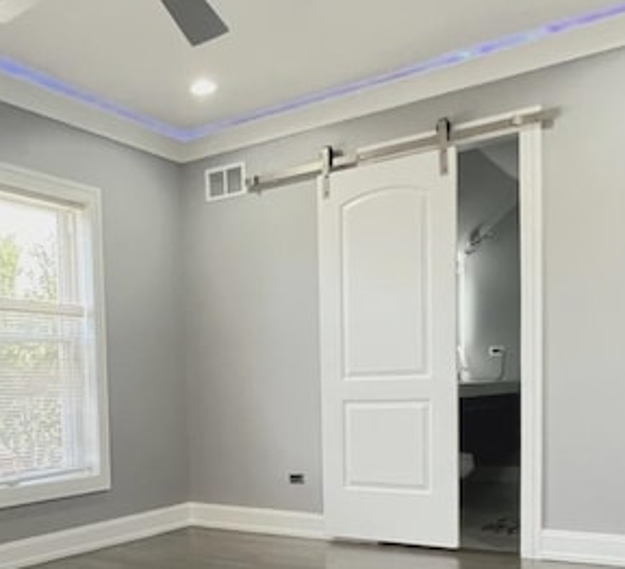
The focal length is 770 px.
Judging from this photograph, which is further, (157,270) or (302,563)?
(157,270)

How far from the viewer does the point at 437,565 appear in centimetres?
430

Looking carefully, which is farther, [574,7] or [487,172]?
[487,172]

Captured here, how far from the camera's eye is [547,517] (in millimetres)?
4378

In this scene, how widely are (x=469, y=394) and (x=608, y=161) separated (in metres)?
2.00

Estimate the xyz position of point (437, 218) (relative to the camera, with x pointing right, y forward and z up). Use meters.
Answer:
(0.69, 4.68, 0.40)

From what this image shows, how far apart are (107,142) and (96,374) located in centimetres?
151

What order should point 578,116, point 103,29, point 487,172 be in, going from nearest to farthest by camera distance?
point 103,29, point 578,116, point 487,172

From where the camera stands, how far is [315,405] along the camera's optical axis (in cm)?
509

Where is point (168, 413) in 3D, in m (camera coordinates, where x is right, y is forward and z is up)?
(-1.03, 5.37, -0.89)

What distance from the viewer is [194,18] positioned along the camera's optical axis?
102 inches

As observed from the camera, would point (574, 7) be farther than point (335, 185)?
No

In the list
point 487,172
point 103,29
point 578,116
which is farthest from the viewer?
point 487,172

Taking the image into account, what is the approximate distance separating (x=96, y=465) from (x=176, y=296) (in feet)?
4.37

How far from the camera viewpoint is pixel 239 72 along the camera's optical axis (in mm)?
4412

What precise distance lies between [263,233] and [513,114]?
1742 mm

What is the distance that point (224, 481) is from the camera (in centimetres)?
541

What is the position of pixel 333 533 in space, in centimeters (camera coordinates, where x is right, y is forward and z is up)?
(8, 497, -150)

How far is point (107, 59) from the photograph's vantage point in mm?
4037

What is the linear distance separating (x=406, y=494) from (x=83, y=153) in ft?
9.28

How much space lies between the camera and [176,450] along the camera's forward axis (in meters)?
5.44

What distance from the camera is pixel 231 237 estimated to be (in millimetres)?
5361

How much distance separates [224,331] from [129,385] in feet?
2.56
